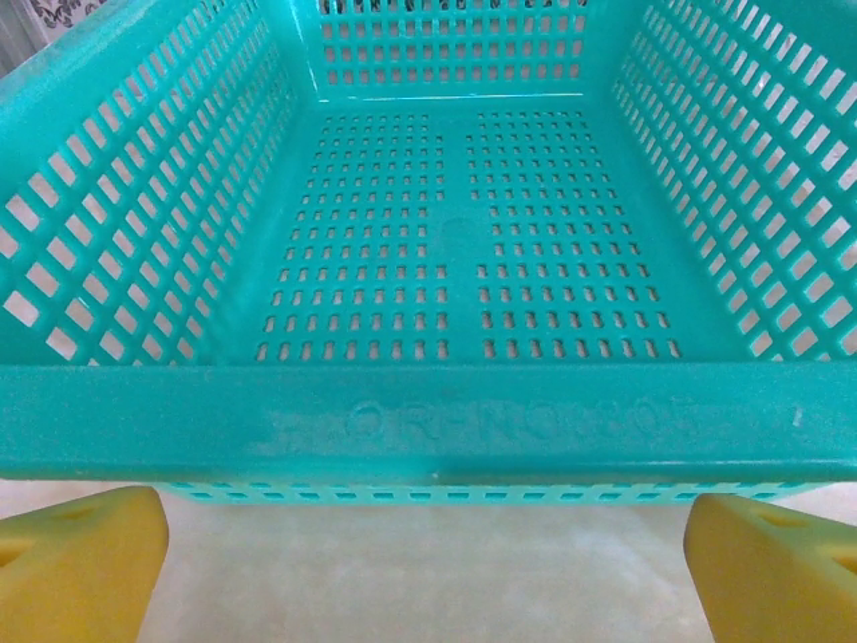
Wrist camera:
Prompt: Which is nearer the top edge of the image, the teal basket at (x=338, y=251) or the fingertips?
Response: The teal basket at (x=338, y=251) is nearer the top of the image than the fingertips.

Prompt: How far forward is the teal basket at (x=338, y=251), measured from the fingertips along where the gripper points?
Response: 6.7 inches.

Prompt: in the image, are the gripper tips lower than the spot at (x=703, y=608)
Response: No.

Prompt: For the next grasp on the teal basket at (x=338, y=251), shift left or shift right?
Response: Hmm, left.

